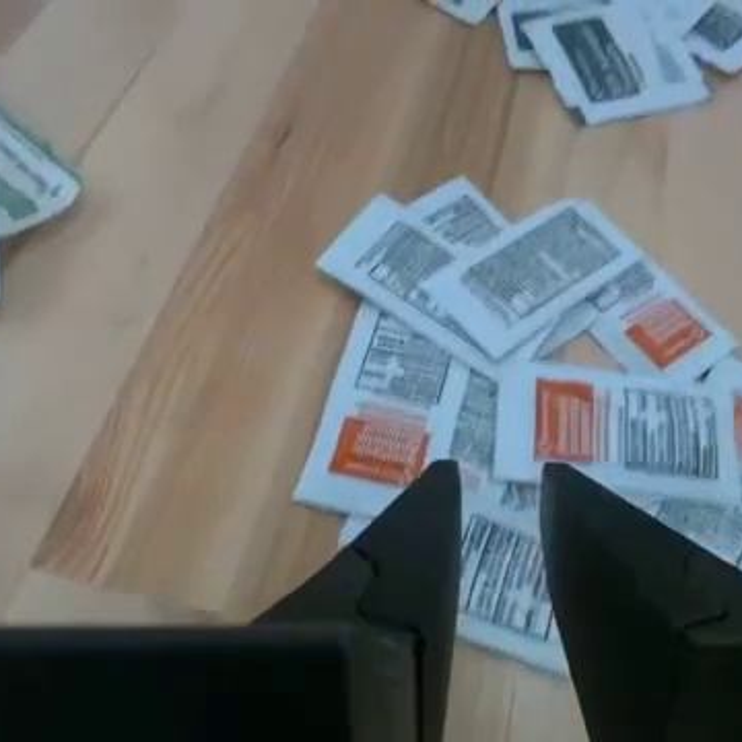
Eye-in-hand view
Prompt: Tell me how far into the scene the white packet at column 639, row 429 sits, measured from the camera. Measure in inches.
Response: 7

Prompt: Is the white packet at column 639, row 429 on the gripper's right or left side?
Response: right

